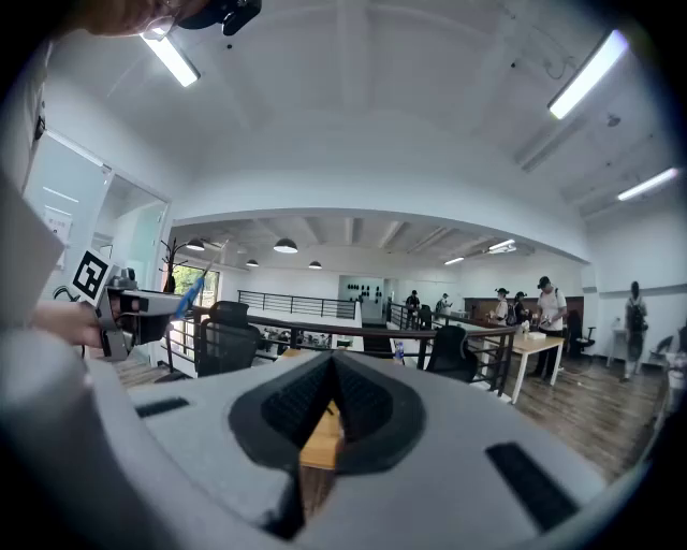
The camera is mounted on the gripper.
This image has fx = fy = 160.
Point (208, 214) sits 163.5 centimetres from the camera.
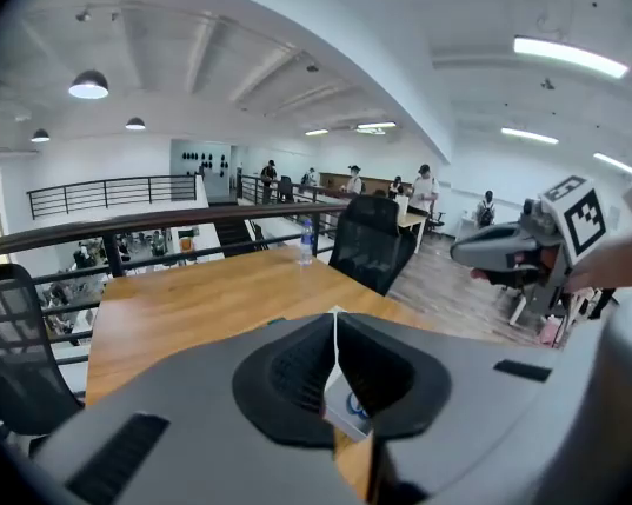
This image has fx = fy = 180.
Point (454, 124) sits 314.5 centimetres from the camera.
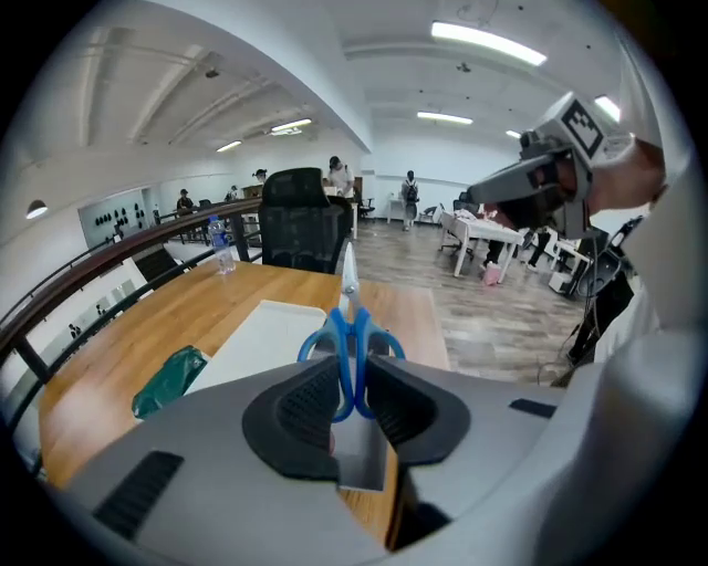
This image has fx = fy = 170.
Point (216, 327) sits 33.4 centimetres from the camera.
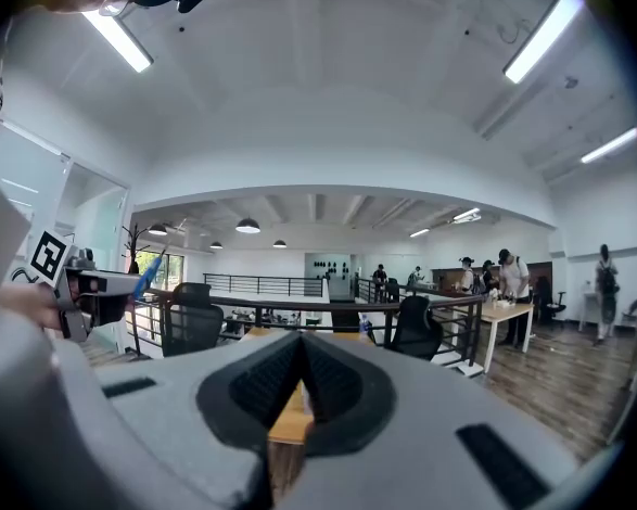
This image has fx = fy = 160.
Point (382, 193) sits 167.8 centimetres from the camera.
